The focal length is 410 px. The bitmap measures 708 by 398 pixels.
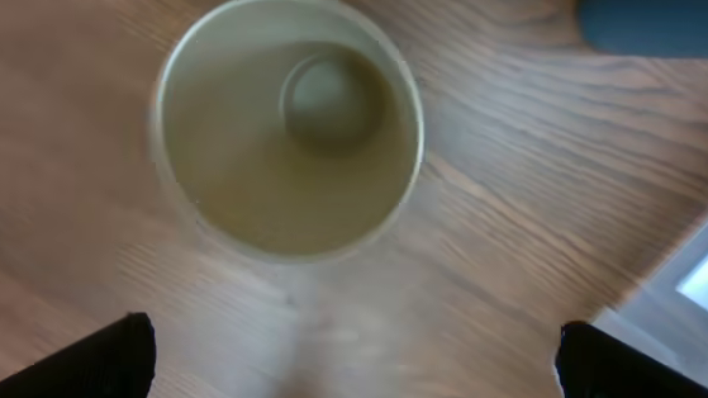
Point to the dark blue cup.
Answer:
[669,12]

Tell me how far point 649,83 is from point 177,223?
36.2 centimetres

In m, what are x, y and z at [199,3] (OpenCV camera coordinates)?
(-0.108, -0.137, 0.284)

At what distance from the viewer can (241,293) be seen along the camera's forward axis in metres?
0.34

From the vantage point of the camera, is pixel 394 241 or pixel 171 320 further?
pixel 171 320

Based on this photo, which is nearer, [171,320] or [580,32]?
[580,32]

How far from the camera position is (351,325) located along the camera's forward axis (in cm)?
34.4

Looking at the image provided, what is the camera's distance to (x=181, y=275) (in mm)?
344

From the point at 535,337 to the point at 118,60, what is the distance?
0.39 m

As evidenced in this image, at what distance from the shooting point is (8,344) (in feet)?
1.25

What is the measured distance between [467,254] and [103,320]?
31.8 centimetres

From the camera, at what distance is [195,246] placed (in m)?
0.34

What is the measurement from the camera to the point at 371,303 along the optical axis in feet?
1.11

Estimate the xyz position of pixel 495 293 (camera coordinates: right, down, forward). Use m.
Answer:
(0.113, 0.075, 0.326)

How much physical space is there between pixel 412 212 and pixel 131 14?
24.8cm

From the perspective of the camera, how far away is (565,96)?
0.923ft

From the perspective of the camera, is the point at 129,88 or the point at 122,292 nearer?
the point at 129,88

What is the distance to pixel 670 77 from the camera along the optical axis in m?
0.27
